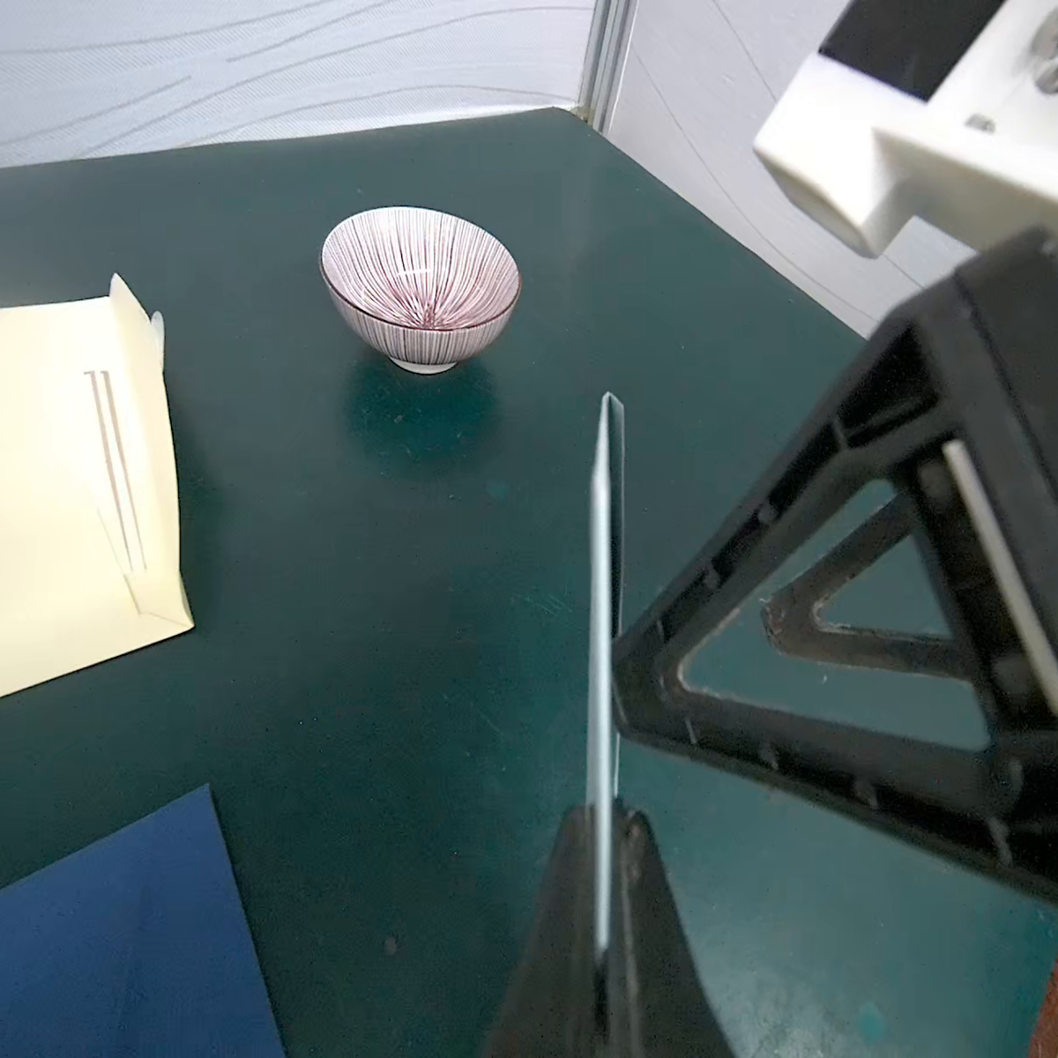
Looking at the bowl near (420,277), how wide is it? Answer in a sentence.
The real-world width of the bowl near (420,277) is close to 12 centimeters.

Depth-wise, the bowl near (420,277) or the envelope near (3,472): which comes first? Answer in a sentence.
Between the bowl near (420,277) and the envelope near (3,472), the lens is nearest to the envelope.

